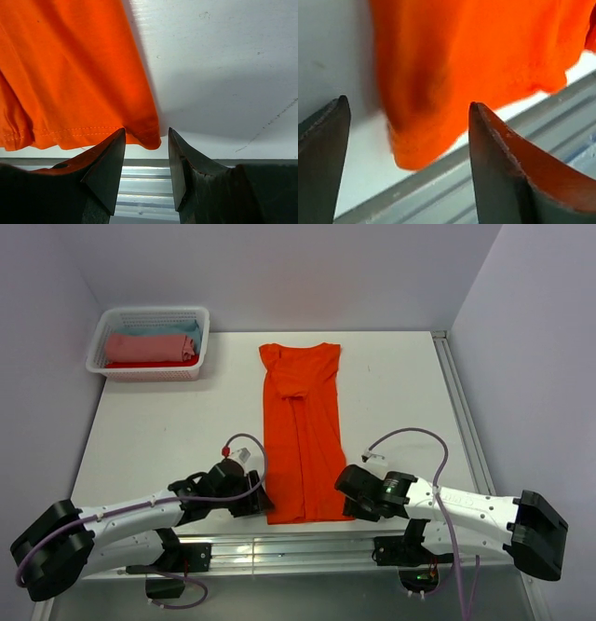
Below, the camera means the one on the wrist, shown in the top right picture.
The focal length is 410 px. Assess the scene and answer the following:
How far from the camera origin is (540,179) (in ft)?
0.272

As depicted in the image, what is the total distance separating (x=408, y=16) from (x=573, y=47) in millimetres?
116

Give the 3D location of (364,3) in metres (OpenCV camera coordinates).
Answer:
(-0.028, -0.036, 0.134)

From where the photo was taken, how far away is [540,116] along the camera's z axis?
10.19 inches

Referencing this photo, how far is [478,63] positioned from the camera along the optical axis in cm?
18.1

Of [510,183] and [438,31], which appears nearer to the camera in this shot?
[510,183]

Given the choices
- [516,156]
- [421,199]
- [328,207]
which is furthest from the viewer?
[421,199]

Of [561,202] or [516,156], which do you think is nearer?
[561,202]

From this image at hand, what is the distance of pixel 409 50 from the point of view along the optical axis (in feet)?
0.494

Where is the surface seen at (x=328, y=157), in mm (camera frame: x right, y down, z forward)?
(-36, 13, 123)

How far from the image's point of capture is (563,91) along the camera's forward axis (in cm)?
26.4

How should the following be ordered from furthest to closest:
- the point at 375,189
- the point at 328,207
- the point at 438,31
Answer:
the point at 375,189 → the point at 438,31 → the point at 328,207

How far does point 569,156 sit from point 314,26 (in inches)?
9.66

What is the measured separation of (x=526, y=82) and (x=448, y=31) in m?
0.069

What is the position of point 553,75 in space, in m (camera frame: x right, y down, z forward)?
(0.056, -0.019, 0.217)

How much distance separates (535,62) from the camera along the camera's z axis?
20.7cm

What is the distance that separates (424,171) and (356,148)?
0.166 ft

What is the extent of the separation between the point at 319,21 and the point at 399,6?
2.8 cm

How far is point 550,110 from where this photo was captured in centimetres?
26.4

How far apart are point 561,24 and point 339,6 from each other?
4.95 inches

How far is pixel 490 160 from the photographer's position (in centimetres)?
10.4

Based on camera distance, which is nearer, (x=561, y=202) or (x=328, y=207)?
(x=561, y=202)

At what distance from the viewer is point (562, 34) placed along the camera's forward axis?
0.214 m
